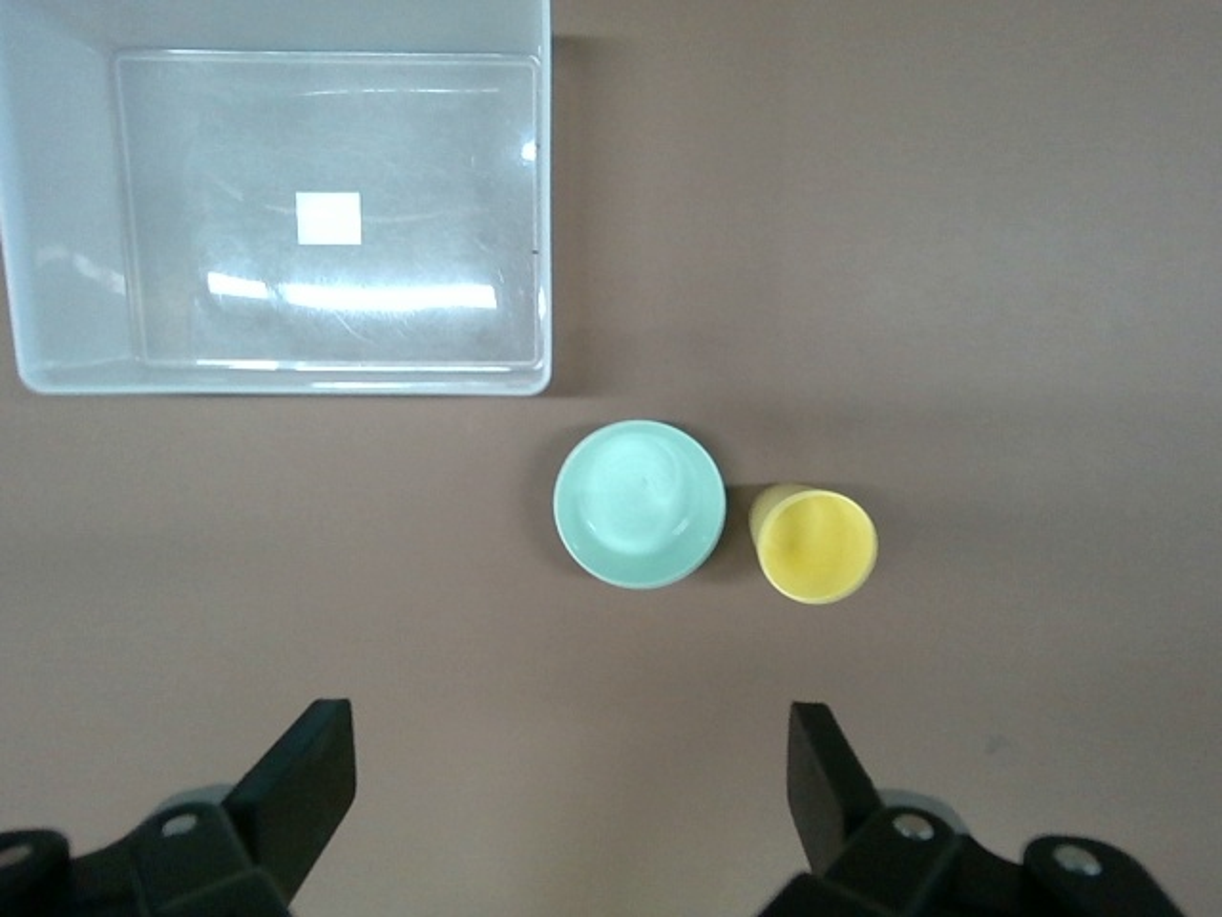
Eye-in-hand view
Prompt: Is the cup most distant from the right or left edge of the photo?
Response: left

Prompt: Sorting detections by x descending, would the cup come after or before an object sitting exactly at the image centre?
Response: before

